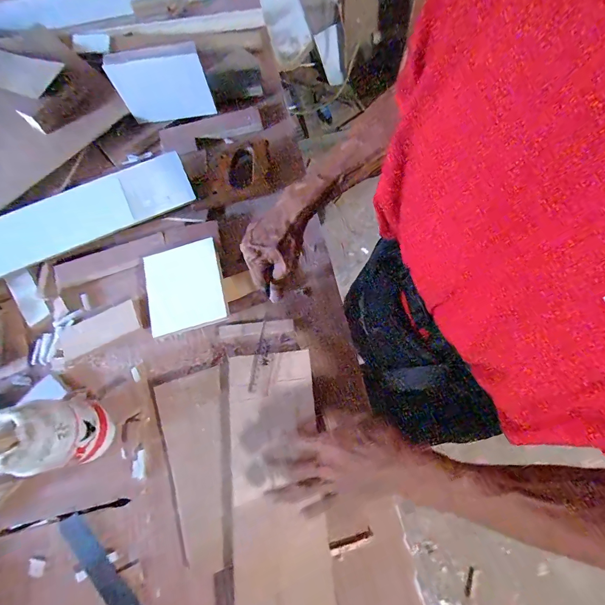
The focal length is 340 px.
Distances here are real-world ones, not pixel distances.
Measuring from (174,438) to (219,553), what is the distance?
14.5 centimetres

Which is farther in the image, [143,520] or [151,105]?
[151,105]

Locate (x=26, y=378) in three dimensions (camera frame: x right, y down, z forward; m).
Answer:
(-0.409, 0.112, 0.512)

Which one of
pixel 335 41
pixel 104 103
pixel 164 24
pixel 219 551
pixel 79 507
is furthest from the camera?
pixel 335 41

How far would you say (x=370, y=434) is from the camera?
1.187ft

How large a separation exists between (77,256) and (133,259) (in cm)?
8.9

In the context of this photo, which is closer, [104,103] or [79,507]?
[79,507]

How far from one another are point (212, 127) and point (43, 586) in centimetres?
70.4

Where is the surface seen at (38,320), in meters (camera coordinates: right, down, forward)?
(-0.403, 0.026, 0.524)

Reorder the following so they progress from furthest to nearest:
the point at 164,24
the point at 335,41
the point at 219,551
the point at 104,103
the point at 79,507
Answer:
the point at 335,41, the point at 164,24, the point at 104,103, the point at 79,507, the point at 219,551

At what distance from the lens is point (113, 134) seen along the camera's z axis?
60.0cm

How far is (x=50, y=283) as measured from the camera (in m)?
0.533

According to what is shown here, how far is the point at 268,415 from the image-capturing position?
43.5cm

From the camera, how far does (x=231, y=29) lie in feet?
2.265

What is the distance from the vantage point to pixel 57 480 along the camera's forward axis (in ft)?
1.541

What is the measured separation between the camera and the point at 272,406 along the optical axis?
439 mm

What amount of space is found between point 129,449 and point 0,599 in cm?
20.7

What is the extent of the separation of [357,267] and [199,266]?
36.67 inches

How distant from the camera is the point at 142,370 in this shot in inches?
19.88

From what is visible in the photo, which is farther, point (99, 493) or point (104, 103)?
point (104, 103)

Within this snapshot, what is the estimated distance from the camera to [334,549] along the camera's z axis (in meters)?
0.423

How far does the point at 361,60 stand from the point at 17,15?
124.6 centimetres

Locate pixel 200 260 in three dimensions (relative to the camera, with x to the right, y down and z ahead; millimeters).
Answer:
(-157, -66, 519)
